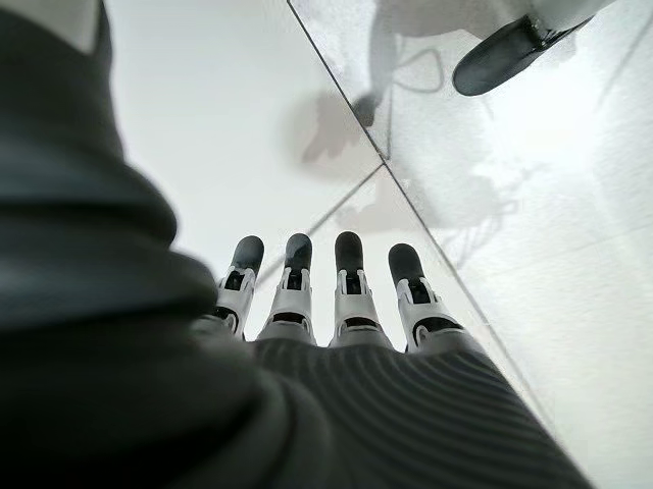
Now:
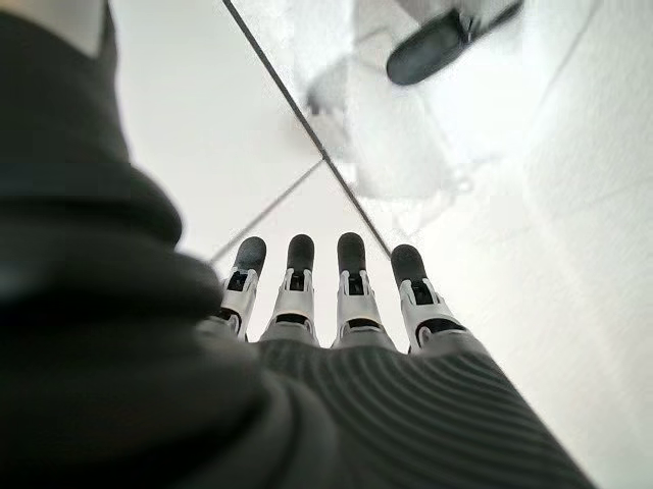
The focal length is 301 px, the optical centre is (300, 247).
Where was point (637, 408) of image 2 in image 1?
out of view
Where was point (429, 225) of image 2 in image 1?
[490, 234]
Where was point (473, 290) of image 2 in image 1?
[539, 305]
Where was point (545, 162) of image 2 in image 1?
[620, 170]
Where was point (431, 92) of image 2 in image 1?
[495, 101]
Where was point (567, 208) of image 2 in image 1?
[645, 219]
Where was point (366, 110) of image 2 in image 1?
[427, 119]
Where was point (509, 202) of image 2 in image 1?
[581, 211]
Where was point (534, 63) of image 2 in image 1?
[606, 70]
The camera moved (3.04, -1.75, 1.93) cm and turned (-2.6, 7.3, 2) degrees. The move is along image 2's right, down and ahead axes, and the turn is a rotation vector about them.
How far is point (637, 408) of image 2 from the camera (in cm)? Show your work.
Same point in image 1: out of view, so can't triangulate
Estimated depth ≈ 58.9 cm
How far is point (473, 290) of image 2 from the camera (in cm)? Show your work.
Same point in image 1: (539, 305)
Lens distortion: small
With the camera's turn undone = (539, 305) rotated by (2.6, -7.3, -2) degrees = (482, 280)
Disparity in y = 280 - 290 = -10 px
Pixels from centre = 280 - 247 = 33 px
Depth = (focal length * move down - pixels from centre * move ahead) / disparity = (301 * (-1.75) - 33 * 1.93) / (-10) = (-526.75 - 63.69) / (-10) = -590.44 / (-10) = 59.0 cm
